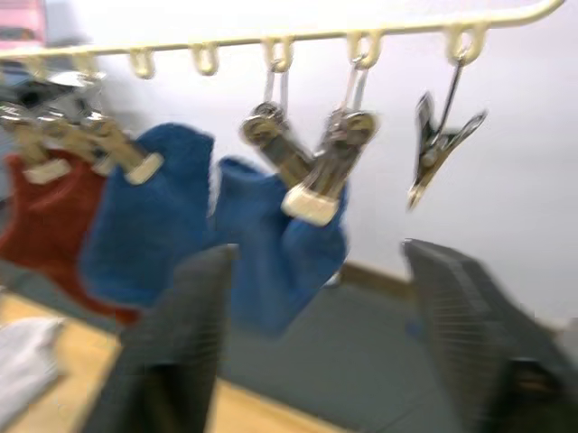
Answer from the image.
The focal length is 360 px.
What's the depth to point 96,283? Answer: about 267 millimeters
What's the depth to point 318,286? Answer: about 202 millimeters
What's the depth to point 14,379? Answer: about 306 millimeters
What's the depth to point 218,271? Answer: about 85 millimeters
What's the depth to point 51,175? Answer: about 246 millimeters
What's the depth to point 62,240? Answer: about 265 millimeters
